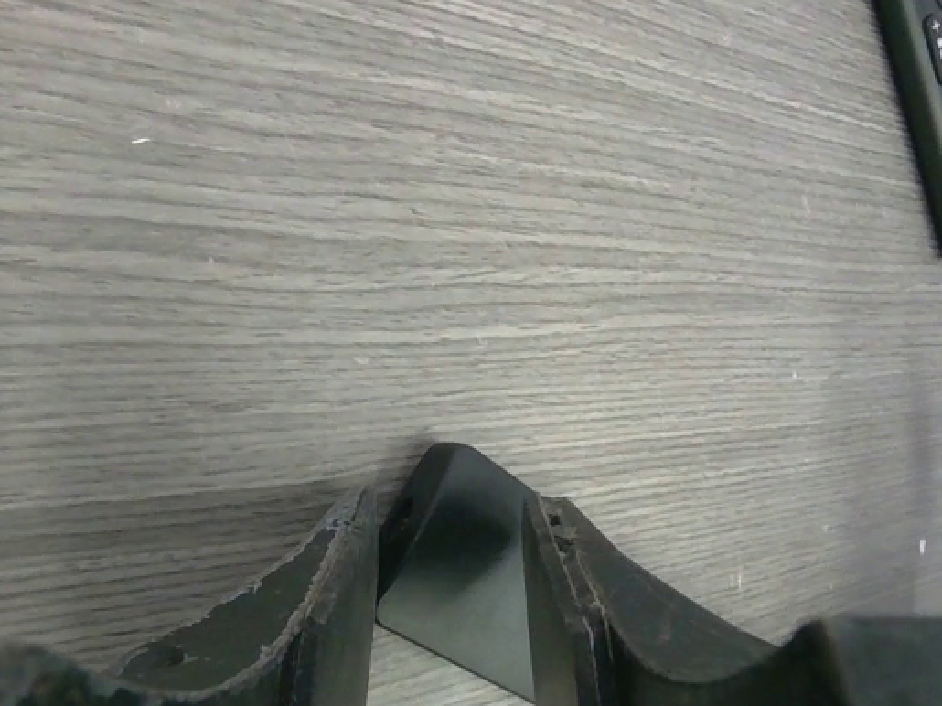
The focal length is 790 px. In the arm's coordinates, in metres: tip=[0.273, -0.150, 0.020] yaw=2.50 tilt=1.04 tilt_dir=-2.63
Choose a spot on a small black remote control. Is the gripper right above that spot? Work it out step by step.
Small black remote control: pixel (935, 44)
Spot straight below the gripper: (453, 513)
Gap right in the image ~ 0.179 m
Gap up in the image ~ 0.143 m
Image right, in the arm's axes = (cos(yaw), sin(yaw)) = (cos(2.50), sin(2.50)) = (-0.801, 0.598)
Image up, in the arm's axes = (-sin(yaw), cos(yaw)) = (-0.598, -0.801)
Move = gap right * image right + gap up * image up = 0.179 * (-0.801, 0.598) + 0.143 * (-0.598, -0.801) = (-0.229, -0.008) m
Goal = tip + move = (0.273, -0.150) + (-0.229, -0.008) = (0.044, -0.158) m
Distance to move = sqrt((-0.229)**2 + (-0.008)**2) = 0.229 m
Lined up (within 0.02 m)? 0.229 >= 0.02, so no
